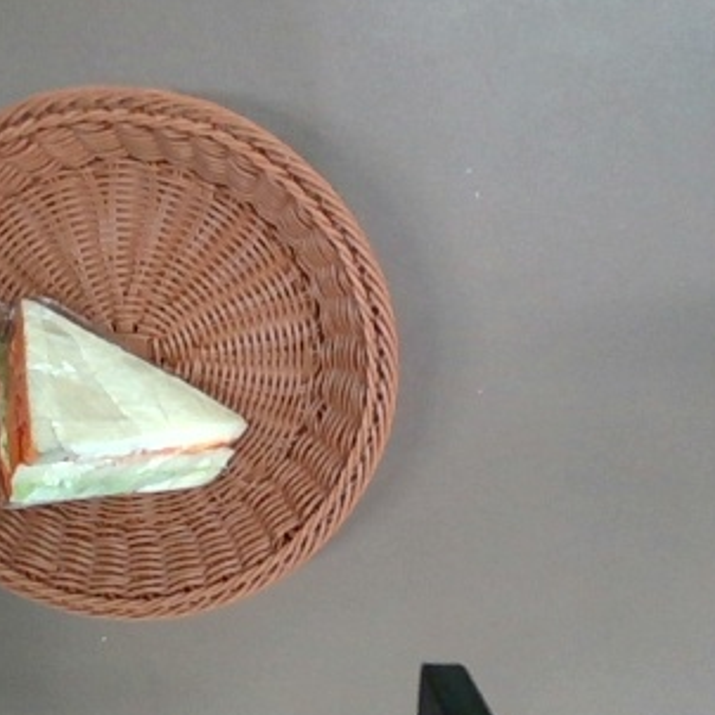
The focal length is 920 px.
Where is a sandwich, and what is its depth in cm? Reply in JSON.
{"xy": [110, 415], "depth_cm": 46.4}
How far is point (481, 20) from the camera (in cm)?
48.2
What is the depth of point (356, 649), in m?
0.59
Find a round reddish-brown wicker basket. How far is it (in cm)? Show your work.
Location: (171, 183)
Opposite edges: (124, 88), (124, 616)
Apparent span = 616 − 88 = 528 px
Physical span ≈ 29.1 cm
Depth = focal length × physical span ÷ apparent span = 920 × 29.1 ÷ 528 = 50.7 cm
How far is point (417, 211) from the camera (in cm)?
51.2
